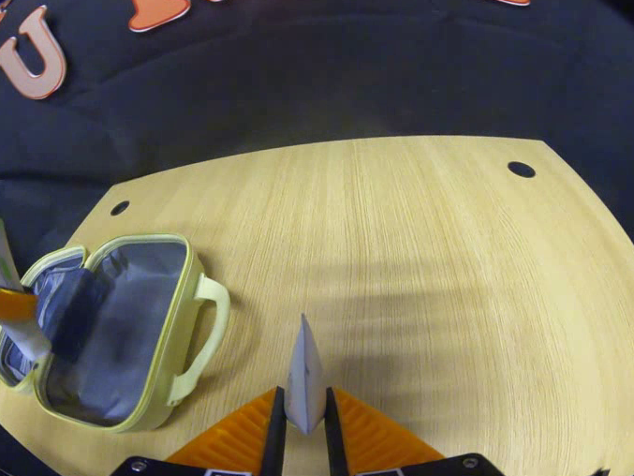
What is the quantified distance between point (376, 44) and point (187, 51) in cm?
32.0

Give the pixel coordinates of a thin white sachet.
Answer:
(305, 374)

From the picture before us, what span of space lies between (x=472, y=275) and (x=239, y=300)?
298mm

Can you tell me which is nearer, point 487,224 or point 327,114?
point 487,224

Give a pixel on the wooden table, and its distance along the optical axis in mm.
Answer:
(447, 295), 325 mm

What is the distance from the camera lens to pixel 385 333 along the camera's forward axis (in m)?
0.307

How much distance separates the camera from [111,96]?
463 millimetres

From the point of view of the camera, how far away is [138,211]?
608 mm

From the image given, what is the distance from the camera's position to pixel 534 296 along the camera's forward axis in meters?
0.296

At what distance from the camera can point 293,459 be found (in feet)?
0.695

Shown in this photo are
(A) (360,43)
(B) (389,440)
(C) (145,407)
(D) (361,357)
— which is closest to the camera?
(B) (389,440)

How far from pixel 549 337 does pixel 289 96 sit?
0.580 meters

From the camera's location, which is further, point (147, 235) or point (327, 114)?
point (327, 114)

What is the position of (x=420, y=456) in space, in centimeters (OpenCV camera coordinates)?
(3.6, 8.0, 7.1)

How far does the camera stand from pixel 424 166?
0.518 m

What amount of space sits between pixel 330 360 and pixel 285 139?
50.3cm

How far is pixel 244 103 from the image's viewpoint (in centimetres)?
52.0

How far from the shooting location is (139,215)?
591mm

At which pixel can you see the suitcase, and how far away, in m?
[119, 322], 0.349 m

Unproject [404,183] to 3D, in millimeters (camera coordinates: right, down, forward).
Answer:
(146, -106, 490)
